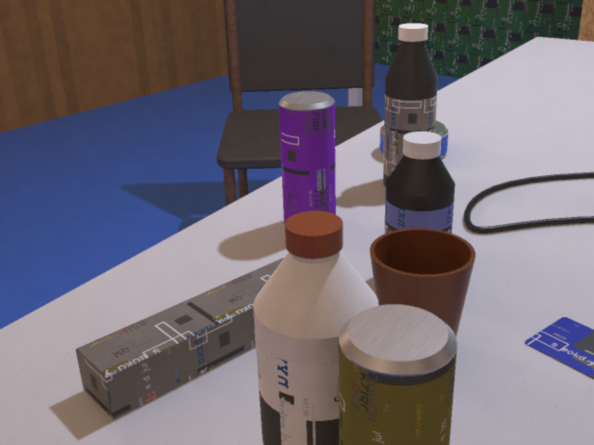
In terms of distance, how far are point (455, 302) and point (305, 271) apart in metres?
0.160

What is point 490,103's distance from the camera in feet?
3.620

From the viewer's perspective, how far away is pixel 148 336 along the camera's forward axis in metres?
0.497

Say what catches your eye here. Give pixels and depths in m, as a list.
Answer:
- bottle (408, 94): 0.752 m
- can (307, 152): 0.671 m

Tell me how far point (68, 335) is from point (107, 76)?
3.489 m

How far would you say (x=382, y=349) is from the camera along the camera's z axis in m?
0.310

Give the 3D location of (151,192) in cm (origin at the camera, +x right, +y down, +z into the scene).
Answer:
(-56.0, -11.6, 276.4)

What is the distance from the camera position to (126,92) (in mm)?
3953

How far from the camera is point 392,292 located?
0.483 m

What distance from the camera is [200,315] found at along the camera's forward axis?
20.47 inches

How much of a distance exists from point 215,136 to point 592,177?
2.652 metres

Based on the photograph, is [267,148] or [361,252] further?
[267,148]

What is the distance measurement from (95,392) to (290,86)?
167.4cm

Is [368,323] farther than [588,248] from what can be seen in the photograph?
No

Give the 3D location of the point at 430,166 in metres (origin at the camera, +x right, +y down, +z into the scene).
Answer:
(0.106, -0.045, 0.569)

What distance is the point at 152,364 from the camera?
0.481 m

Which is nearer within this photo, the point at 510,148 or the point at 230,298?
the point at 230,298

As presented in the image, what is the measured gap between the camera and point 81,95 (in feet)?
12.345
